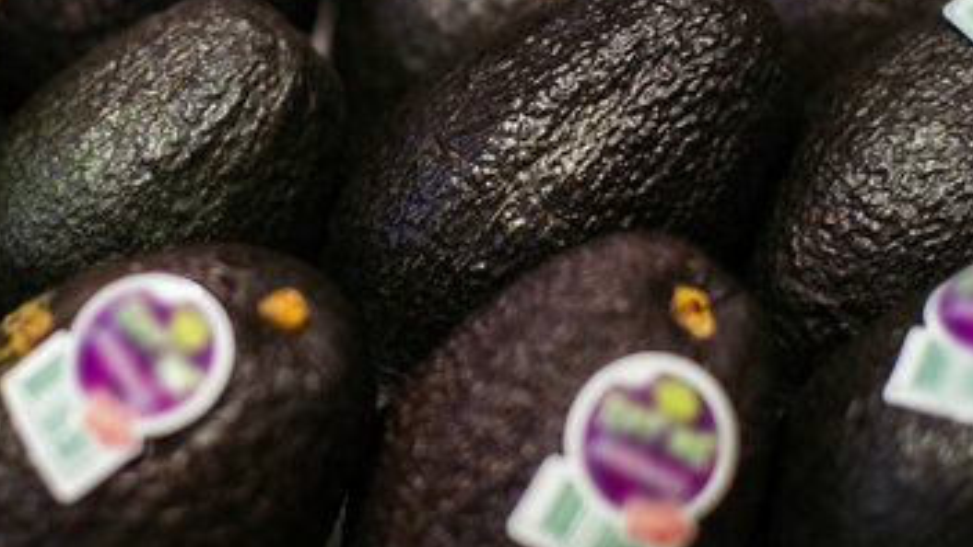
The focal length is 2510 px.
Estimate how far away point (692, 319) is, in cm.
41.2
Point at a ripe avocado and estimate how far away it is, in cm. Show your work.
Position in the image: (565, 145)
Endpoints: (338, 277), (775, 17)
Size in pixels = √((775 - 338)² + (277 - 17)²) = 508 px
Physical size ≈ 9.3 cm
Depth = focal length × physical size / size in pixels = 2510 × 9.3 / 508 = 46.0 cm
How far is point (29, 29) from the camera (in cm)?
52.9
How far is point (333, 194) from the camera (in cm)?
48.5
